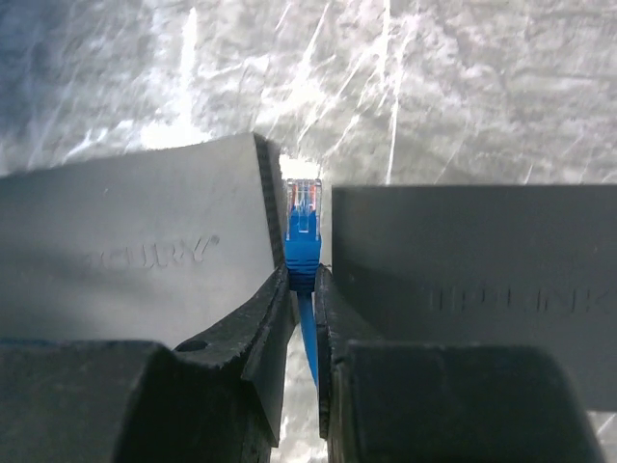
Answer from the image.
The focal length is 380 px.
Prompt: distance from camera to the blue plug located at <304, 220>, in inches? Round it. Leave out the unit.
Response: 5

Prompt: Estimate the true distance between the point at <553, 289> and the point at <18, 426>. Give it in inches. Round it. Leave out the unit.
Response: 7

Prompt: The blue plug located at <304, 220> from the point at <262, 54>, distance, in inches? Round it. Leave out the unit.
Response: 4

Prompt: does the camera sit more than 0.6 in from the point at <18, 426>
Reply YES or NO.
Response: YES.

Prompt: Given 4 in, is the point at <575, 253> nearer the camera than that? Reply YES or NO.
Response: NO.

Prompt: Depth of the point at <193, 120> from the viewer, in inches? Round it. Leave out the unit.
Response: 8

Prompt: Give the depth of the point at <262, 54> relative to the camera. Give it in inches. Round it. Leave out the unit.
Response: 7

